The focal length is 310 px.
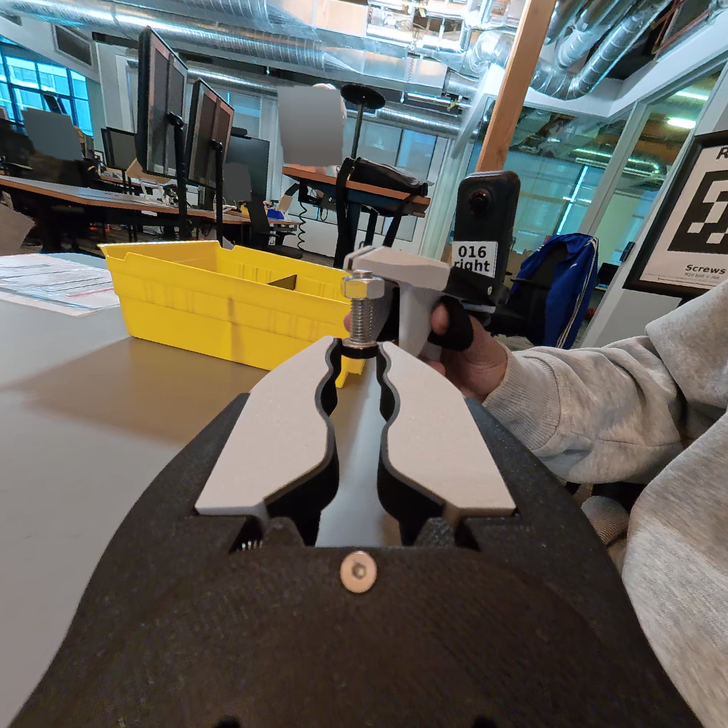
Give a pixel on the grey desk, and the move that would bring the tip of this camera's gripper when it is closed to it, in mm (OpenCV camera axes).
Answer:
(79, 433), offset (-205, 60, 77)

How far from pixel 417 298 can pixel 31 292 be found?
554 mm

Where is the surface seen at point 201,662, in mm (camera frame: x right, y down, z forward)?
(-22, 40, 41)

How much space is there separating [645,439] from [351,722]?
12.63 inches

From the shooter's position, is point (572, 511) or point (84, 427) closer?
point (572, 511)

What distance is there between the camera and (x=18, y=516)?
6.44 inches

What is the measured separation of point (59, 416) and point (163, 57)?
107.7 cm

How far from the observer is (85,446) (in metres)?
0.213

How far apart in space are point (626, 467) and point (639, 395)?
63mm

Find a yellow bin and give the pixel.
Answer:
(197, 295)

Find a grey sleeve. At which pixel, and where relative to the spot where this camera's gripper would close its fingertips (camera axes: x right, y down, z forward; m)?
[590, 413], offset (0.196, 0.052, 0.118)

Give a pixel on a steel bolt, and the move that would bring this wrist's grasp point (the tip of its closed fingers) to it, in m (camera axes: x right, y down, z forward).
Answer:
[360, 321], offset (0.000, -0.009, -0.013)

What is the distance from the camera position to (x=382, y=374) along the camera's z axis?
115mm

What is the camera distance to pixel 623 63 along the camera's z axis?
2.940 m

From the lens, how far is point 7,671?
11.5 centimetres

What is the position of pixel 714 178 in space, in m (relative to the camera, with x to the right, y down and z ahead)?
(0.689, -0.365, 0.601)

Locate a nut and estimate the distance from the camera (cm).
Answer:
(362,286), 12.3 cm

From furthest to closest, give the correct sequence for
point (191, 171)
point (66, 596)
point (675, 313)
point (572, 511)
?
point (191, 171) > point (675, 313) > point (66, 596) > point (572, 511)

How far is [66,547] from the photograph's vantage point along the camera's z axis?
6.10 inches

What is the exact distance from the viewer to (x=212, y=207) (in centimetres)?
400.1

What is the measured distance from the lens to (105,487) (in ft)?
0.619

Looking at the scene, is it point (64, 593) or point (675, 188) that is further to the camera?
point (675, 188)
